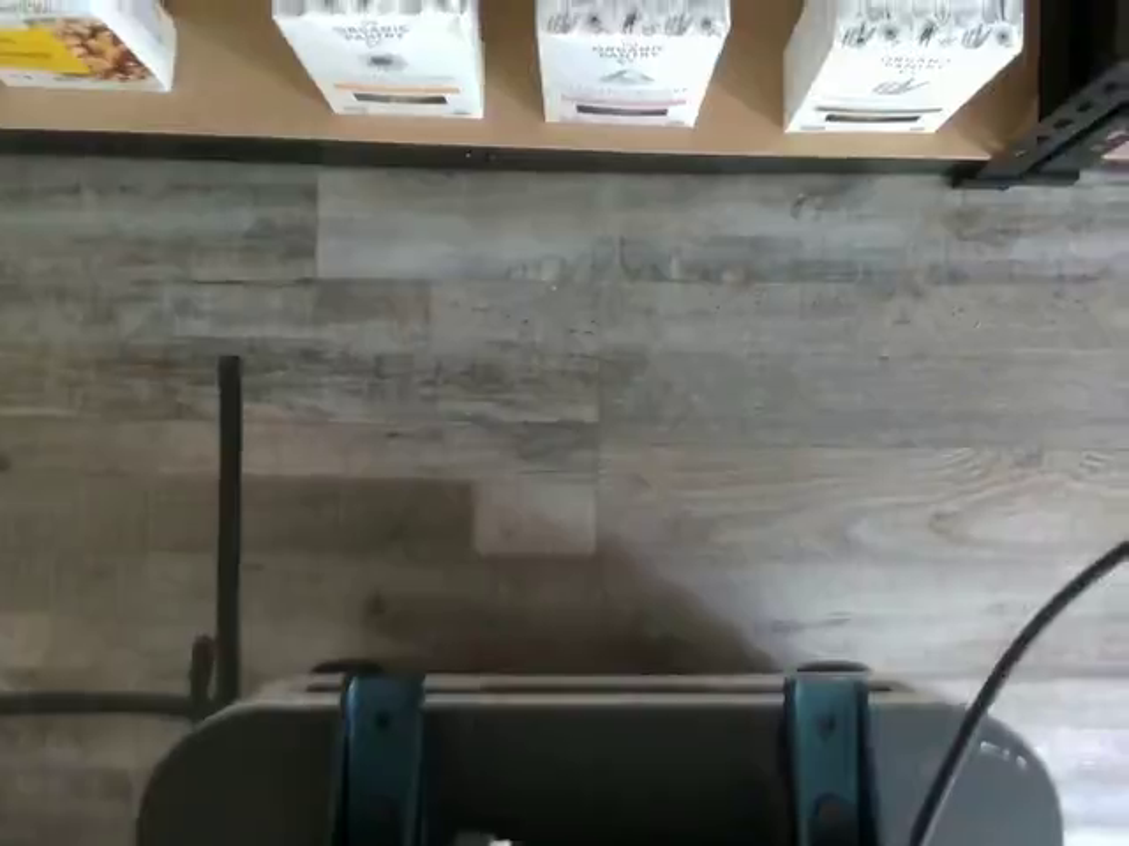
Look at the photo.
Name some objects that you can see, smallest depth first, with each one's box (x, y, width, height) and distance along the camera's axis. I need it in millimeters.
1. white tea box: [785, 0, 238, 132]; 707 mm
2. white tea box: [536, 0, 194, 127]; 719 mm
3. yellow and white box: [273, 0, 210, 118]; 740 mm

